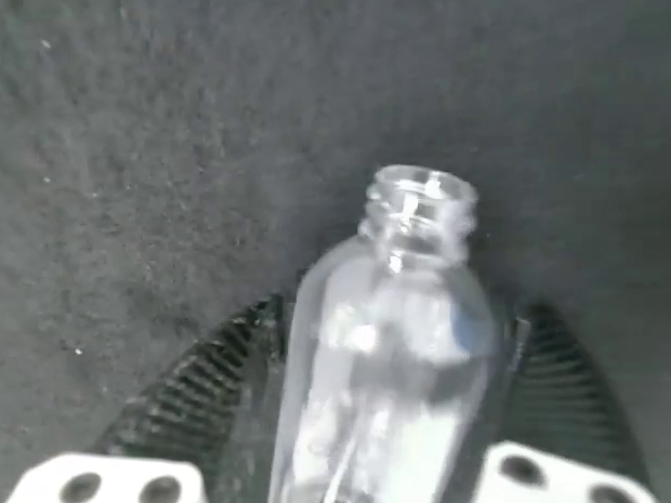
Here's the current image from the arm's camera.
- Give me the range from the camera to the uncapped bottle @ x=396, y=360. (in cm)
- 10.7cm.
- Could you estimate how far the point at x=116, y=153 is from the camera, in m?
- 0.106m.
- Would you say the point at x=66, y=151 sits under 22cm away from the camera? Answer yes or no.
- Yes.
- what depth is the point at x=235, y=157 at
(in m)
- 0.105m.
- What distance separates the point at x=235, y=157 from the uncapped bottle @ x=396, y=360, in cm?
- 5.6cm.
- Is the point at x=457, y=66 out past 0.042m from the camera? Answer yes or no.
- Yes.
